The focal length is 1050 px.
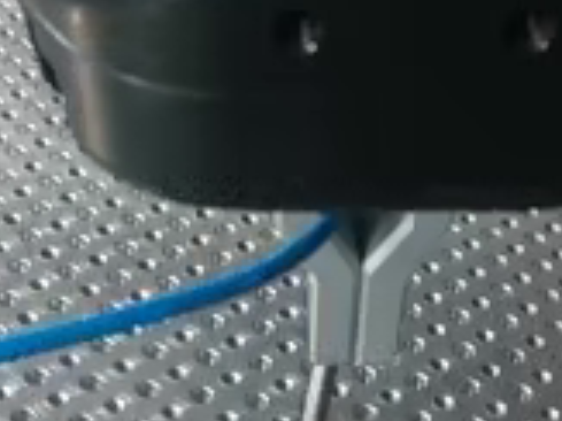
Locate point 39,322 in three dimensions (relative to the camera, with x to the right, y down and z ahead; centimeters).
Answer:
(-9.2, 4.3, 39.5)

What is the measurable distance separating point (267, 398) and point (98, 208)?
0.129 metres

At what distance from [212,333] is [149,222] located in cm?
7.3

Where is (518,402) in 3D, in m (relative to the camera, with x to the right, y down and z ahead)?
(0.089, 0.072, 0.390)

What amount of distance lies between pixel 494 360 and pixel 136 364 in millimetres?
139

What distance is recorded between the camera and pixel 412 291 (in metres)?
0.436

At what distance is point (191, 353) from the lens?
1.282 ft

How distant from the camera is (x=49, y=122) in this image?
1.674 ft

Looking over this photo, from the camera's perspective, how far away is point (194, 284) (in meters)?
0.422

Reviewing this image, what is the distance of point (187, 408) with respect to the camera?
368 mm

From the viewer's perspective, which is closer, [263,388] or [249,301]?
[263,388]

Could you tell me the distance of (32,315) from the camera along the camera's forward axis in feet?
1.306

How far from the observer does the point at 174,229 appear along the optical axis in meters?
0.453

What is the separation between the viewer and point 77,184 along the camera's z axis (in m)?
0.469

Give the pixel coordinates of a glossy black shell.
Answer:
[394, 15]

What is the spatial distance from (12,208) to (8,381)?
4.04 inches
